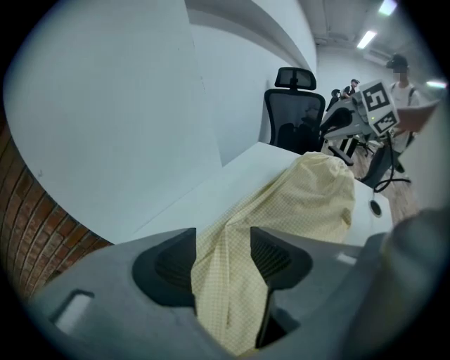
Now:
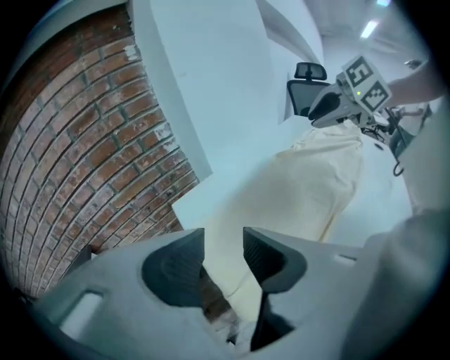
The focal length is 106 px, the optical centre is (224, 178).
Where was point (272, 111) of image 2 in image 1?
[203, 150]
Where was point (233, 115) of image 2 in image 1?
[128, 182]
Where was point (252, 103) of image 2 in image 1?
[154, 157]
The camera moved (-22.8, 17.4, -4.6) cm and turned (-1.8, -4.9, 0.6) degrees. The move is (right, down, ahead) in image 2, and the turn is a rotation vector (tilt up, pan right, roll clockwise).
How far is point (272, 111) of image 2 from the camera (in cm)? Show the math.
Match in image 1: (203, 150)
Lens distortion: too large to triangulate
Depth by eye ≈ 36.0 cm
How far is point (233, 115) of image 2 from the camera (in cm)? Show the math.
Match in image 1: (128, 182)
Lens distortion: too large to triangulate
Depth by eye ≈ 25.9 cm
